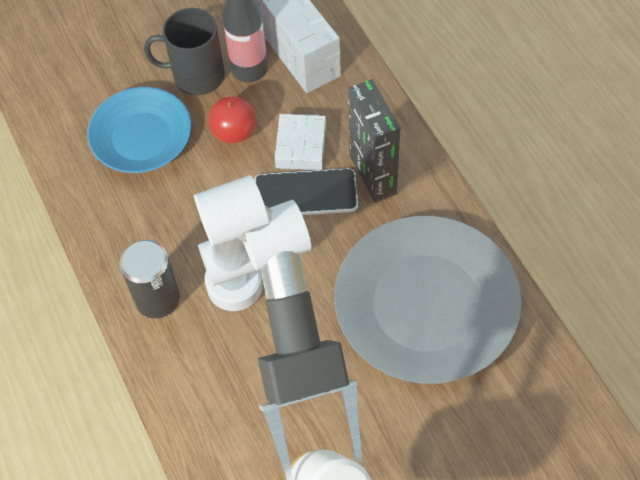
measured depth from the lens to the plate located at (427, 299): 1.60 meters
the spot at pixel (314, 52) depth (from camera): 1.71 meters
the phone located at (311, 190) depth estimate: 1.69 meters
